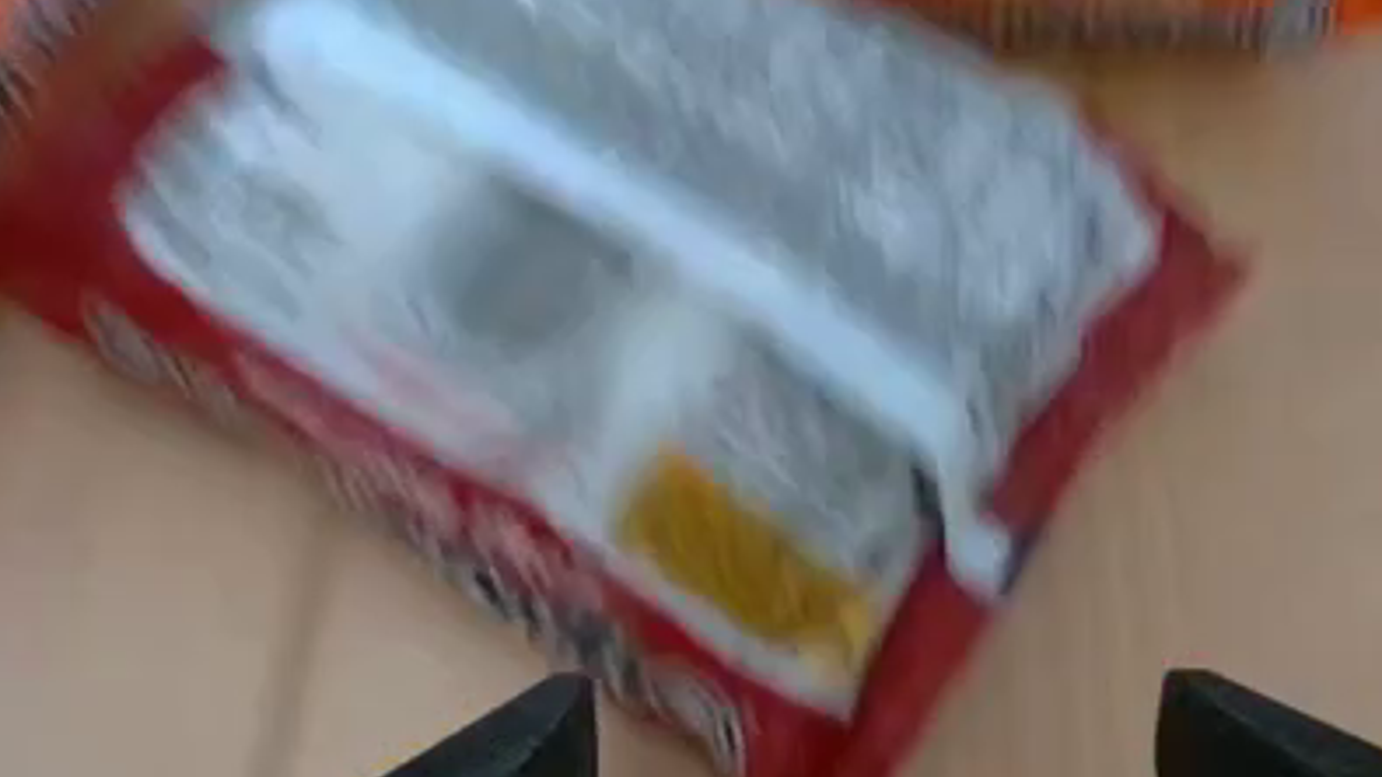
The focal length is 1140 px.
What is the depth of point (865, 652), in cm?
15.6
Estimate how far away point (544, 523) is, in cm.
14.4
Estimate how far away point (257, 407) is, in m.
0.15
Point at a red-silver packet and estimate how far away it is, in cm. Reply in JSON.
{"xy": [694, 292], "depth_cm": 14.7}
